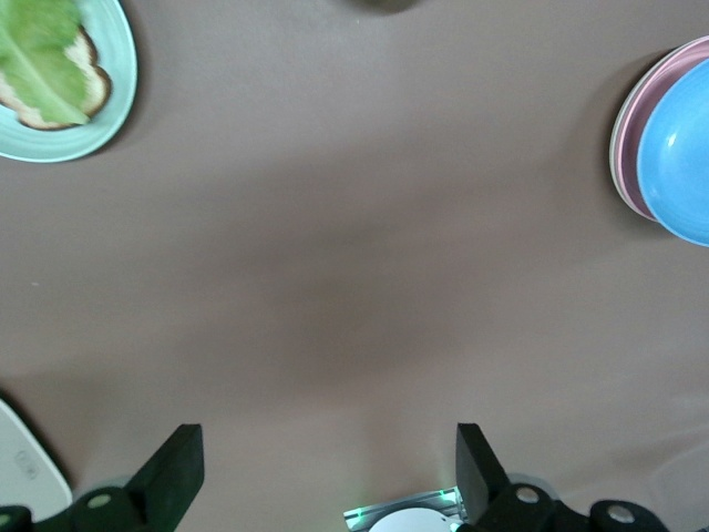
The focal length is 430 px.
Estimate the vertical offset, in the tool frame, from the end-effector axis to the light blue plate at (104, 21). Up by 26.5 centimeters
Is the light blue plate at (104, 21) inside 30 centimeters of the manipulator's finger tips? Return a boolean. False
